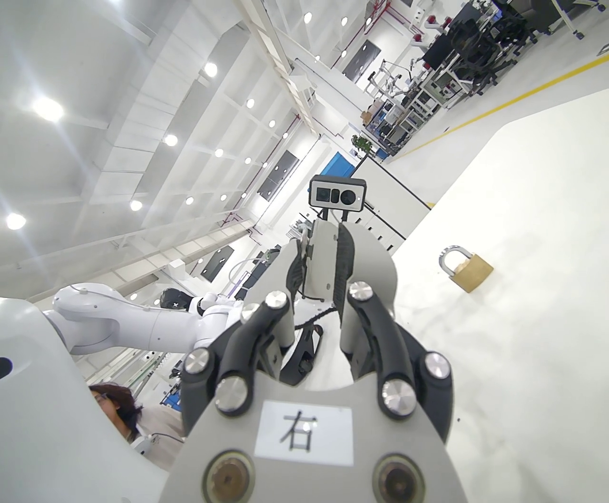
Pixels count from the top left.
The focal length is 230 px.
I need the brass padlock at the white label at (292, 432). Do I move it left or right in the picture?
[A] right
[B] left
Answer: B
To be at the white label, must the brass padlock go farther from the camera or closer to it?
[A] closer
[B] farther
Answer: A
